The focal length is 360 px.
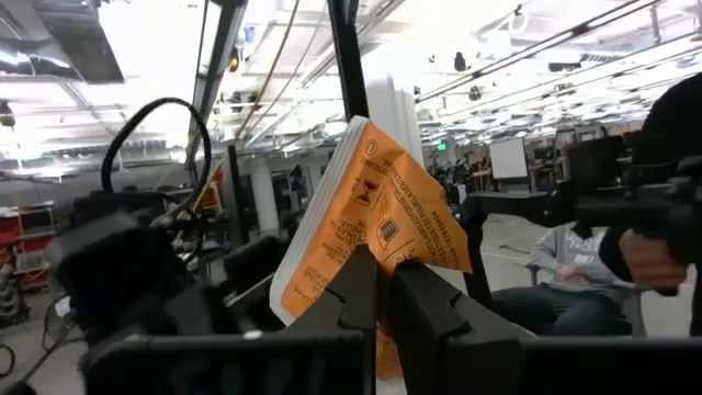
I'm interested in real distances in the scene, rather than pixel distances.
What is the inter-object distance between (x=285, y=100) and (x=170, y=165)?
1.75 metres

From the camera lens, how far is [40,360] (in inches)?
128.67

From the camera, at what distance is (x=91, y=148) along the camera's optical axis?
4670 millimetres

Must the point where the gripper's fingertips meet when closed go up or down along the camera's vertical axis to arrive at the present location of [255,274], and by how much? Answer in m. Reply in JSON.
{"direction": "down", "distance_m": 0.032}

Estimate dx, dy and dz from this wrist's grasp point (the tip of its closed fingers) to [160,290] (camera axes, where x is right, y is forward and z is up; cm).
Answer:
(-13.1, 11.2, -3.7)

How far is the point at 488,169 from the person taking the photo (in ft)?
18.55

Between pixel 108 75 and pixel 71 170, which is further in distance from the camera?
pixel 71 170

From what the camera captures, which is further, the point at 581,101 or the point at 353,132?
the point at 581,101

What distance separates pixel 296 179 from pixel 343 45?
14.908ft

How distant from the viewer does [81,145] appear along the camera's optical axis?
4514 mm

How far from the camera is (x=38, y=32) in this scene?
275.3 centimetres

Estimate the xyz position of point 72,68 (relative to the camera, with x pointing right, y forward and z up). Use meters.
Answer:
(-2.522, 3.153, 1.185)

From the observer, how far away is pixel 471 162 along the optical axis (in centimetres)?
562.1

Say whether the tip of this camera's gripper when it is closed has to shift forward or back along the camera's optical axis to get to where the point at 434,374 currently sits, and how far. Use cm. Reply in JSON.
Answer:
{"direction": "back", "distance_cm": 4.5}

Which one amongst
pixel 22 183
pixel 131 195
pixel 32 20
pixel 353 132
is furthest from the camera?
pixel 22 183

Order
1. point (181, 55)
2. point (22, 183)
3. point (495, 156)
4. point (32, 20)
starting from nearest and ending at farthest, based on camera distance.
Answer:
point (32, 20), point (181, 55), point (22, 183), point (495, 156)

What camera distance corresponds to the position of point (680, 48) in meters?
4.27

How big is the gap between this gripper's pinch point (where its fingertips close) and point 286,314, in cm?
3.7

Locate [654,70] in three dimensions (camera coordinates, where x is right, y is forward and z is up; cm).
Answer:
(386.4, 452.8, 167.3)

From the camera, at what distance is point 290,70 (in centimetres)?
434.1

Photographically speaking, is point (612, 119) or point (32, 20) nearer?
point (32, 20)

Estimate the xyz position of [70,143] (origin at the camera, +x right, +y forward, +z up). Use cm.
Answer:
(-360.9, 447.7, 73.3)

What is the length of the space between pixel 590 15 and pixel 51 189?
20.753 feet

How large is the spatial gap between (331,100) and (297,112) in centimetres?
51.6

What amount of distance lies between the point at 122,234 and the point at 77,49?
11.993 feet

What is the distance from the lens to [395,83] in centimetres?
396.8

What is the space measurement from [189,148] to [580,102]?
5.50m
